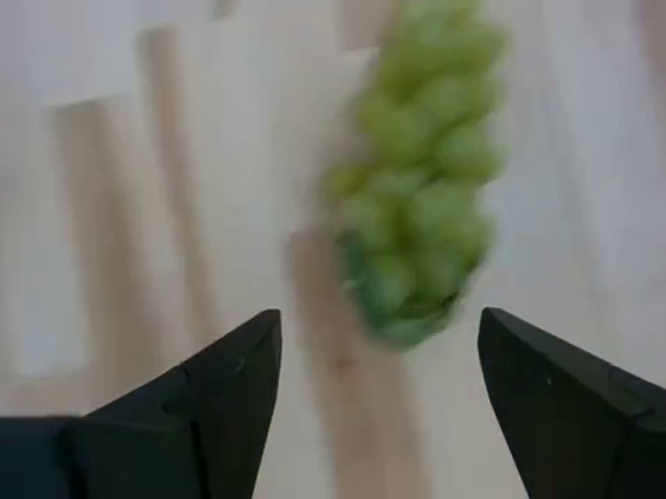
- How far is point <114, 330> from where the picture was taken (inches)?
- 7.7 inches
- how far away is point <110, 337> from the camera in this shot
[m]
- 0.195 metres
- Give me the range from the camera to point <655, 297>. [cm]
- 19.9 centimetres
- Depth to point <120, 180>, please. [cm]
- 20.0 centimetres
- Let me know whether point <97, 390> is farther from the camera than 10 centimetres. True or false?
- True
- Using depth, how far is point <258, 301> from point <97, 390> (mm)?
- 79 millimetres
